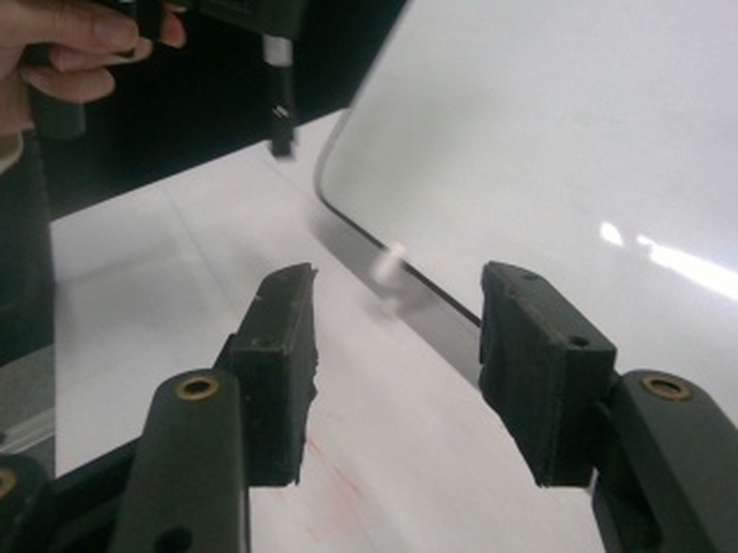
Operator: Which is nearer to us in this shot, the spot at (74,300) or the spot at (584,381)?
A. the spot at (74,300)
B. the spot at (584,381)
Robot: B. the spot at (584,381)
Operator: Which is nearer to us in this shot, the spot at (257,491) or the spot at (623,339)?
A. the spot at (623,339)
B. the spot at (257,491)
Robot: A. the spot at (623,339)
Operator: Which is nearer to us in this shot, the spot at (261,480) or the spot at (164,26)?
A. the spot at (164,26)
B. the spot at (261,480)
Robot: B. the spot at (261,480)
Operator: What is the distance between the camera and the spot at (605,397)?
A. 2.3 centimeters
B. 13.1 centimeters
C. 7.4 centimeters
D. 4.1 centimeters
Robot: C. 7.4 centimeters
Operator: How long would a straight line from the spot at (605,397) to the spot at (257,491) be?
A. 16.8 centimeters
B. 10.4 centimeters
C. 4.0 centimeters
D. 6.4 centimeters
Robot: A. 16.8 centimeters
